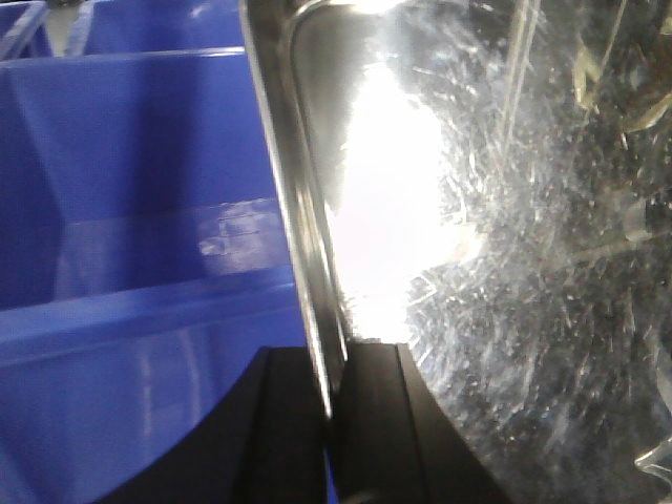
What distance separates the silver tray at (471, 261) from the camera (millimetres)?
174mm
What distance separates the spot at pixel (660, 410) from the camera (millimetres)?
187mm
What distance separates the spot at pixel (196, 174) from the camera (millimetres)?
558mm
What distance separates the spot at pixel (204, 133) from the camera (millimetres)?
533mm
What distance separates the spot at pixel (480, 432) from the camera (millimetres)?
166mm
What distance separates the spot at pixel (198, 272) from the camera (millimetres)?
518mm
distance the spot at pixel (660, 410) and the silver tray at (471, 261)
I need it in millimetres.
91mm
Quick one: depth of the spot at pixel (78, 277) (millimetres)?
496mm
